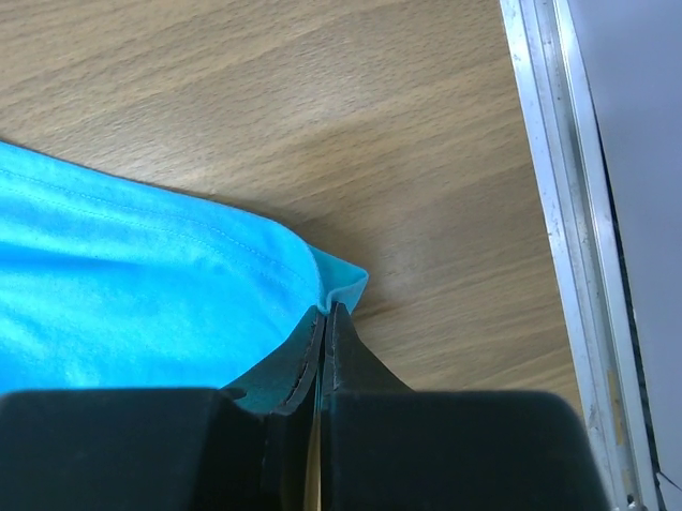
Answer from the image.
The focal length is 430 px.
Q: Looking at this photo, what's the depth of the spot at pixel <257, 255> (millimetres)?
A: 175
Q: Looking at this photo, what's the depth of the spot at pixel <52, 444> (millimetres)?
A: 31
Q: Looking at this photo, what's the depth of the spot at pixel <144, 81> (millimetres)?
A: 163
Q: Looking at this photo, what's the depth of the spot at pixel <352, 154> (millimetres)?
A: 171
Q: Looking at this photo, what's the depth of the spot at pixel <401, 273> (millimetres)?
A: 183
